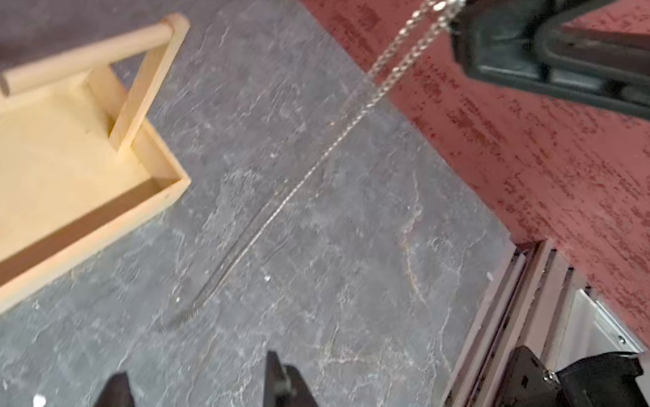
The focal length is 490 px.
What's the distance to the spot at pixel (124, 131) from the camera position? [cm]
41.6 centimetres

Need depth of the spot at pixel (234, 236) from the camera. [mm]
479 millimetres

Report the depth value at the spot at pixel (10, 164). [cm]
36.1 centimetres

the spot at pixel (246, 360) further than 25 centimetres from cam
yes

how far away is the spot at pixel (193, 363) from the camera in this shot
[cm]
40.0 centimetres

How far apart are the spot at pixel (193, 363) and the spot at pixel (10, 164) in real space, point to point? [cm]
21.0 centimetres

